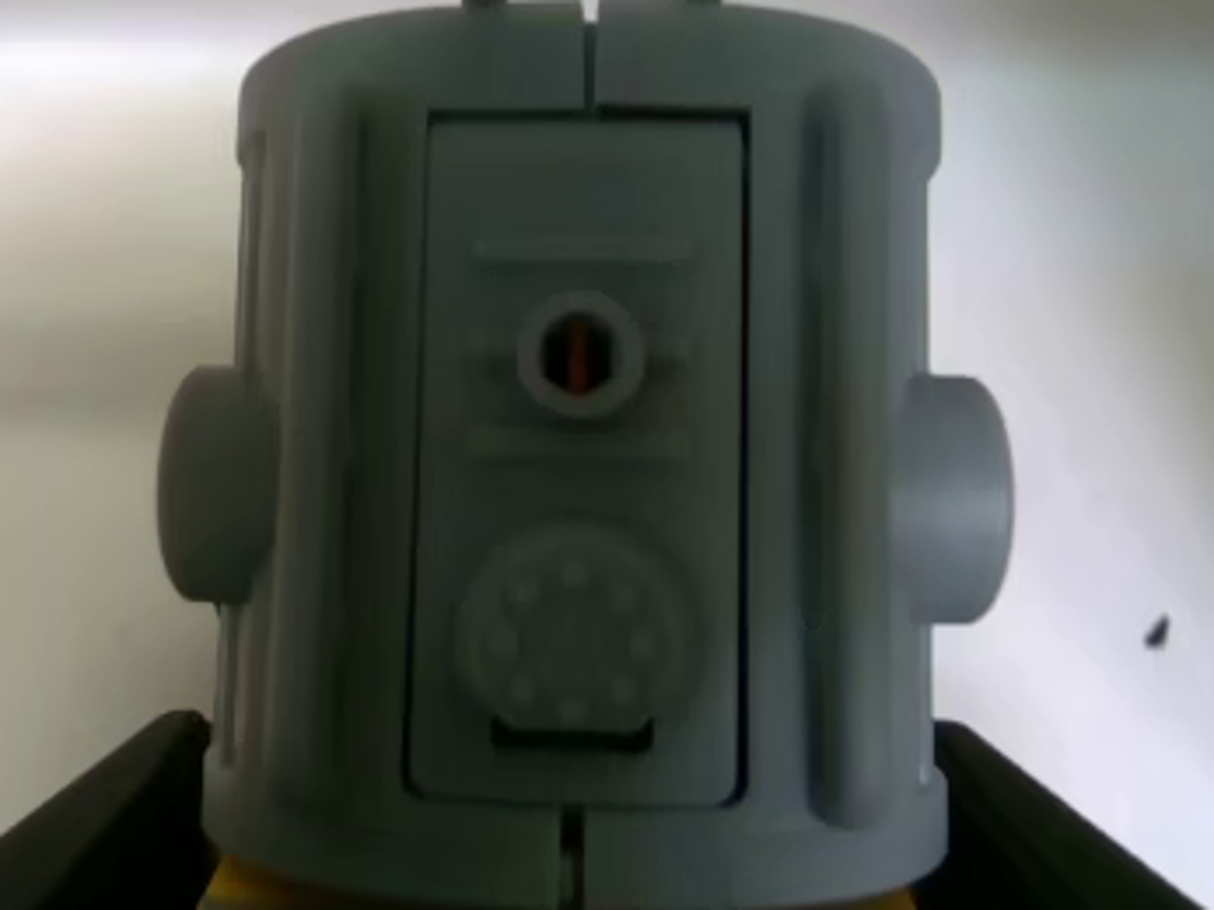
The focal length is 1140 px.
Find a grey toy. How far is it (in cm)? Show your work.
Location: (593, 488)
Edges: (162, 502), (1009, 502)
Size in pixels = 1009 - 162 = 847 px
Physical size ≈ 5.6 cm
Distance = focal length * physical size / size in pixels = 1140 * 5.6 / 847 = 7.5 cm
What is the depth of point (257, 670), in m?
0.07
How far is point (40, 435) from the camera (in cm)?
15.7
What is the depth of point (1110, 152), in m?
0.17
